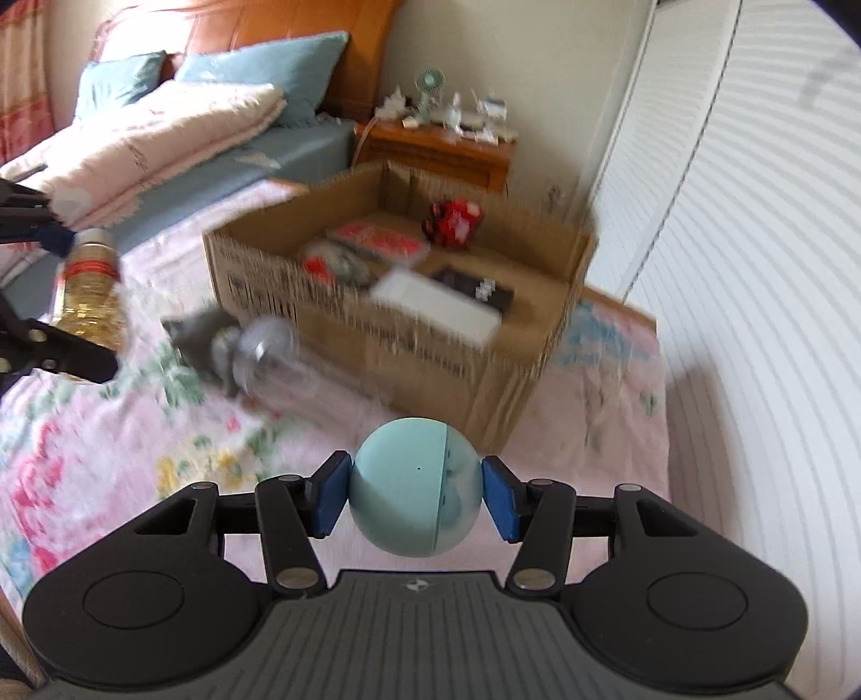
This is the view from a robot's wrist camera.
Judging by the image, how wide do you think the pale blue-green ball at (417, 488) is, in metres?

Approximately 0.044 m.

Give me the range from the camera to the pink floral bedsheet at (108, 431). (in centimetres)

Its depth is about 21.3 cm.

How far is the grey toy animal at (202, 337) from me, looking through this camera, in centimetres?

I'd say 23.6 cm.

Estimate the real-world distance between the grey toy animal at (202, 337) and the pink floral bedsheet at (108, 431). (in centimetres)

Roughly 9.8 cm.

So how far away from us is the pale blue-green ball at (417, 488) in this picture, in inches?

4.8 in, roughly.

